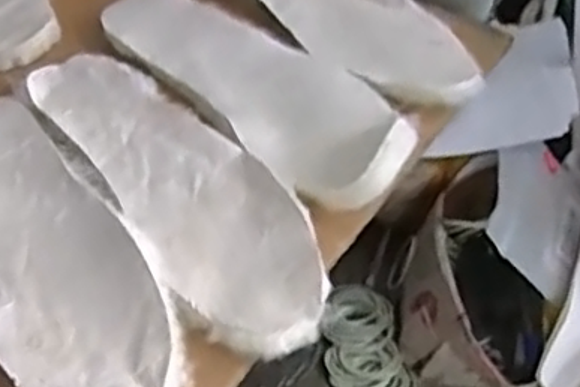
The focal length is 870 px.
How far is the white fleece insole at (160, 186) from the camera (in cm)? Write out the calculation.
Opposite edges: (91, 54), (306, 346)
Real size ≈ 21.9 cm
Size in the image = √((306 - 91)² + (346 - 54)²) = 363 px
Depth = focal length × real size / size in the image = 870 × 21.9 / 363 = 52.5 cm
